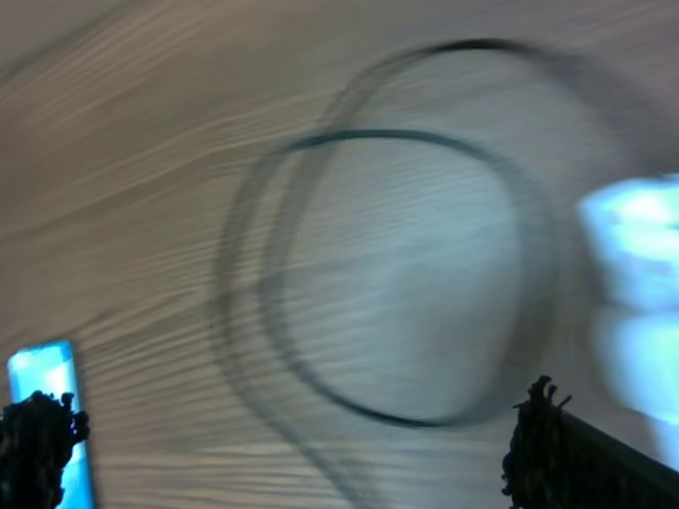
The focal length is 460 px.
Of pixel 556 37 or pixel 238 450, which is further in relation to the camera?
pixel 238 450

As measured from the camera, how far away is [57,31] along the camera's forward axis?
1.276ft

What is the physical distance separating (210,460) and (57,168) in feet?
0.953

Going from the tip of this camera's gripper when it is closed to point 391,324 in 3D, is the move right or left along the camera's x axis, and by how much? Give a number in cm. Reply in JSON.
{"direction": "right", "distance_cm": 4.2}

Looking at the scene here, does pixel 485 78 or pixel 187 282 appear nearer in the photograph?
pixel 485 78

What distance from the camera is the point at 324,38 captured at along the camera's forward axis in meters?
0.325

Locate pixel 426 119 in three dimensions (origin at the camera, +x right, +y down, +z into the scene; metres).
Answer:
(0.056, -0.088, 0.303)

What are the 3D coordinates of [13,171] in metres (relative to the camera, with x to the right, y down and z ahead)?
(-0.316, -0.080, 0.413)

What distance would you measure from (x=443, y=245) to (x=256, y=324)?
5.63 inches

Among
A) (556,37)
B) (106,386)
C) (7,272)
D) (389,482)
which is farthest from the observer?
(7,272)

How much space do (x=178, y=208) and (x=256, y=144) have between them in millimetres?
82

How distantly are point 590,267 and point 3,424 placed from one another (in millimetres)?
285

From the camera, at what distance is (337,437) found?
0.315m

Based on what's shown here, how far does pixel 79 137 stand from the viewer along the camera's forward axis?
15.33 inches

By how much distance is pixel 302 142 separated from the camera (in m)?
0.327

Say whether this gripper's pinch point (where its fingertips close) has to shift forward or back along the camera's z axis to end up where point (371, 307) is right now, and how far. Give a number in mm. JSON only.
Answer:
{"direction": "forward", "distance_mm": 216}

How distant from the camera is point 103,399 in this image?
374 mm

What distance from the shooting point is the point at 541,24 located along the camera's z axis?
28.5 cm

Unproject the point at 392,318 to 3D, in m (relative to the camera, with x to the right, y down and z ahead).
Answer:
(0.034, 0.042, 0.306)

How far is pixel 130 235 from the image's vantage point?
0.370 meters

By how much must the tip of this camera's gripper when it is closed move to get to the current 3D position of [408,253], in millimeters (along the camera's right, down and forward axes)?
(53, -35, 210)

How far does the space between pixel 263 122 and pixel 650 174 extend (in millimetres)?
243

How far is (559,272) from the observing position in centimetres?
27.9

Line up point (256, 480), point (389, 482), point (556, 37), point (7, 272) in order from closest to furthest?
point (556, 37), point (389, 482), point (256, 480), point (7, 272)

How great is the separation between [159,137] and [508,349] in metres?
0.303

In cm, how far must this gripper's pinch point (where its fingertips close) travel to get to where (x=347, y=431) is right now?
23.5

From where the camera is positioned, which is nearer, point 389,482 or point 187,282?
point 389,482
